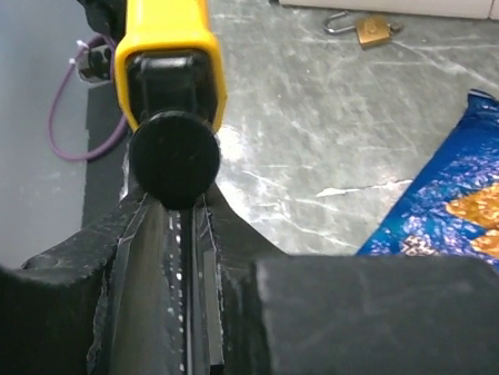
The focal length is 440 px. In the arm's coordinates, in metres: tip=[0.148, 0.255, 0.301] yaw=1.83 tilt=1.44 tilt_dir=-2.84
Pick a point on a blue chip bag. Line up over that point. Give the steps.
Blue chip bag: pixel (472, 201)
Going straight down, the gripper lands at: (294, 314)
Offset right in the picture ≈ 0.156 m
Offset up in the picture ≈ 0.072 m
Picture right, in the arm's axes = (cos(yaw), sin(yaw)) = (cos(1.83), sin(1.83)) = (-0.256, 0.967)
Picture up, in the arm's axes = (-sin(yaw), cos(yaw)) = (-0.967, -0.256)
Move = offset right * picture right + offset up * picture up = 0.156 * (-0.256, 0.967) + 0.072 * (-0.967, -0.256) = (-0.110, 0.132) m
Goal = tip + move = (0.148, 0.255) + (-0.110, 0.132) = (0.038, 0.387) m
Distance to move = sqrt((-0.110)^2 + 0.132^2) = 0.172 m
Lined up already (within 0.02 m)? 0.172 >= 0.02, so no
